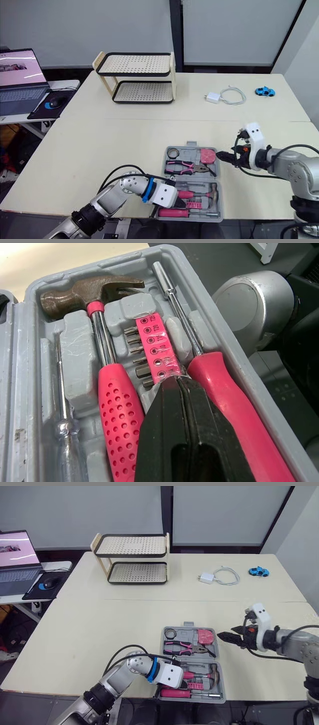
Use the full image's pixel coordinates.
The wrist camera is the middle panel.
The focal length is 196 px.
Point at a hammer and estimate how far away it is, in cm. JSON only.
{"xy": [92, 293], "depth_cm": 13.5}
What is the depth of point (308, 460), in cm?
8.3
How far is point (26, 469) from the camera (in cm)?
8.5
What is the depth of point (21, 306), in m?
0.129
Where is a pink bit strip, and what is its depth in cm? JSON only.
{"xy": [154, 343], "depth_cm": 11.5}
